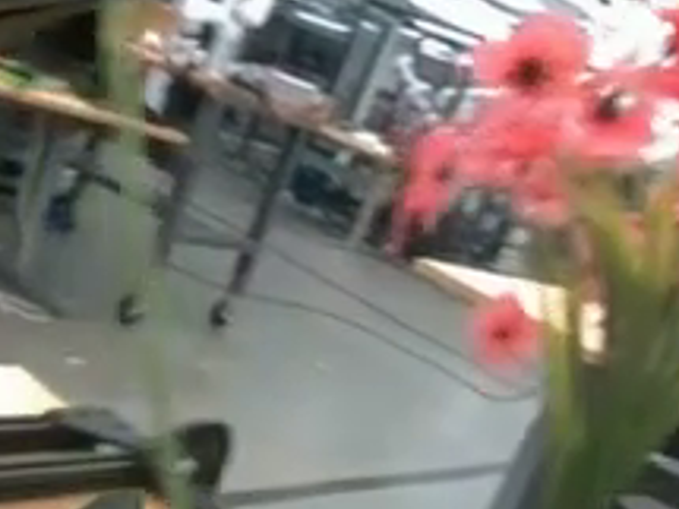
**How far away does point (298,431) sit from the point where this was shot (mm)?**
3409

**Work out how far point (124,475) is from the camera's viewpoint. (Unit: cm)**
68.6

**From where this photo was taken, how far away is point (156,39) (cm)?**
373.7

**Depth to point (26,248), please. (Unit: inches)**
150.0

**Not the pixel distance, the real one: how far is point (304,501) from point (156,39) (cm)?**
179.7

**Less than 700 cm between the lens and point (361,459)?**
yes

